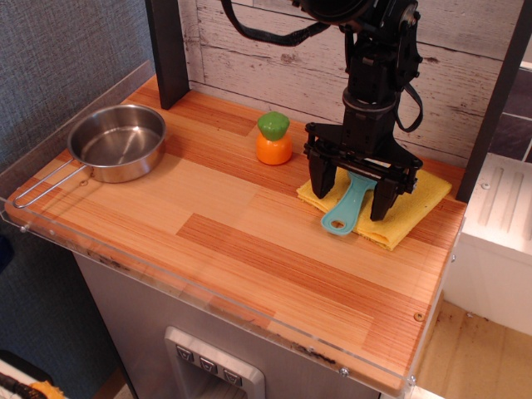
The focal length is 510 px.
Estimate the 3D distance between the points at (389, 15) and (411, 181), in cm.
14.2
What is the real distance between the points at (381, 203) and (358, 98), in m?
0.09
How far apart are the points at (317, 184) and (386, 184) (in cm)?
6.8
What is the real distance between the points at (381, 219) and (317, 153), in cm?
7.9
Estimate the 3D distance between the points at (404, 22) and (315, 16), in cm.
7.3
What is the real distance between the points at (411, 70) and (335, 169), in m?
0.12
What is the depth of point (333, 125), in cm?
43.4
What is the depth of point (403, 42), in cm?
33.7
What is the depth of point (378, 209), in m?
0.43
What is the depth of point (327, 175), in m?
0.45
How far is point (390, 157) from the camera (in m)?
0.40
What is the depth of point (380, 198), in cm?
41.8
